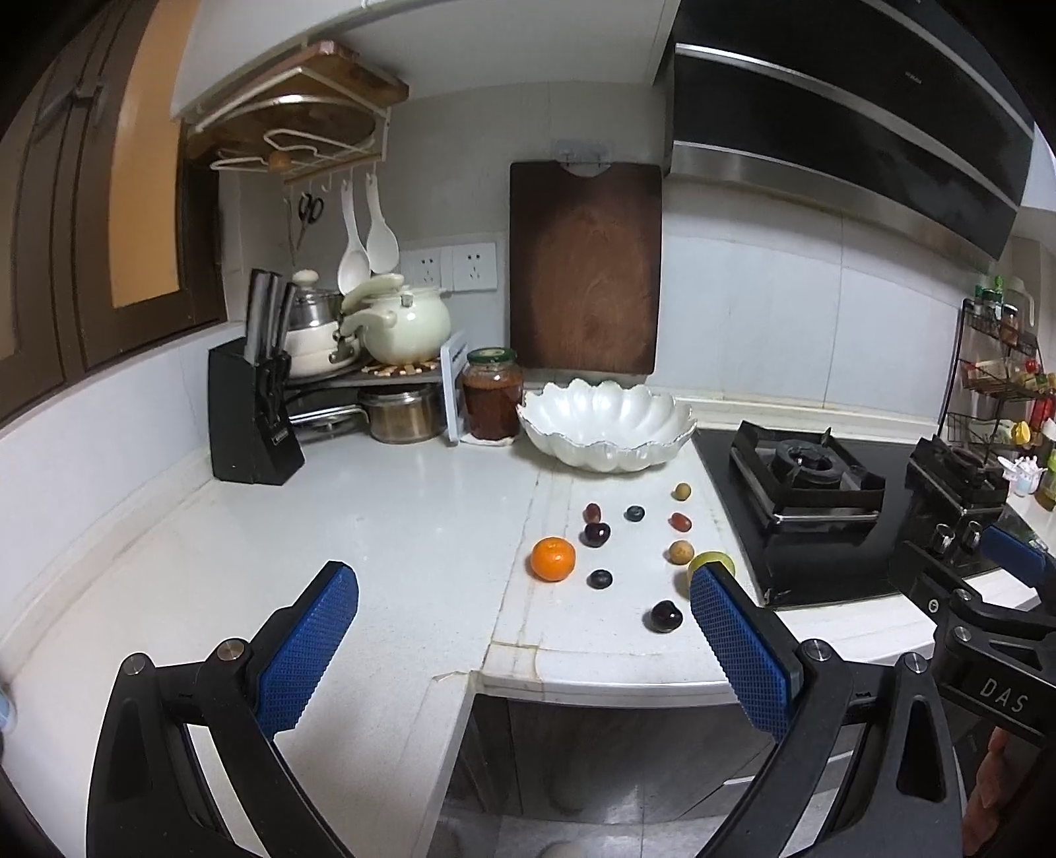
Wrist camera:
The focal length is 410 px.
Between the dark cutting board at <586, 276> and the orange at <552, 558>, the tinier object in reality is the orange.
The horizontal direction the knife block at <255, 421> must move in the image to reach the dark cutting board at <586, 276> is right.
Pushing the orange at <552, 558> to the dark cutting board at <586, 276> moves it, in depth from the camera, farther
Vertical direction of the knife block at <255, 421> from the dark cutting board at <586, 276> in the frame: down
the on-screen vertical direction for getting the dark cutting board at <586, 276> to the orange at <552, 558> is down
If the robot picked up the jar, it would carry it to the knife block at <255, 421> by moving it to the left in the frame.
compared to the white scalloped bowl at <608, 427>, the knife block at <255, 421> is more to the left in this shot.
